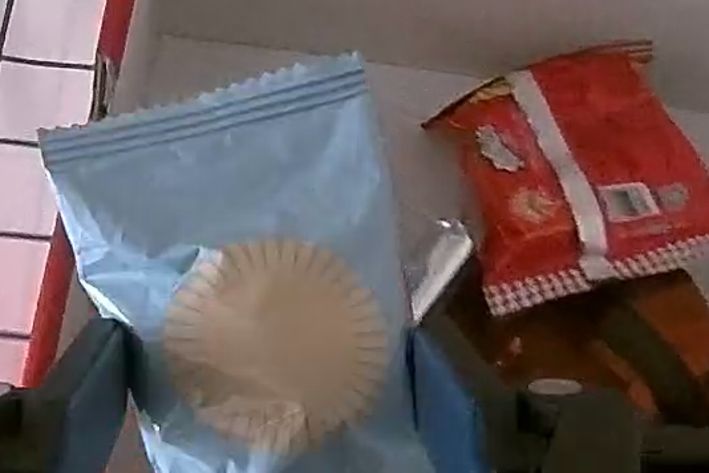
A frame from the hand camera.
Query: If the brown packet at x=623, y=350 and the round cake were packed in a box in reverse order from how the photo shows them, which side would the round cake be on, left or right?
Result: right
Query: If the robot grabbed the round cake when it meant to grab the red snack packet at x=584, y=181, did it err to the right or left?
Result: left
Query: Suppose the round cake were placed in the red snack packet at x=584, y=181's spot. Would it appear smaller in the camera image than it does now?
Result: yes
